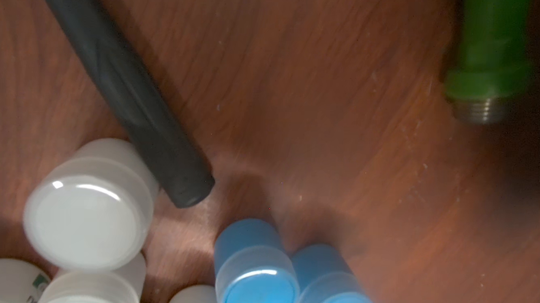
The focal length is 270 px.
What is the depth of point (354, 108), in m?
0.12
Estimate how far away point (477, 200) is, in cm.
15.8
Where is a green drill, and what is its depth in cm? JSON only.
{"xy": [487, 8], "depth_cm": 9.7}
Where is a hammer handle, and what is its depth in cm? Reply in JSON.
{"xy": [121, 62], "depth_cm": 9.0}
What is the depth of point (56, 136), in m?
0.10
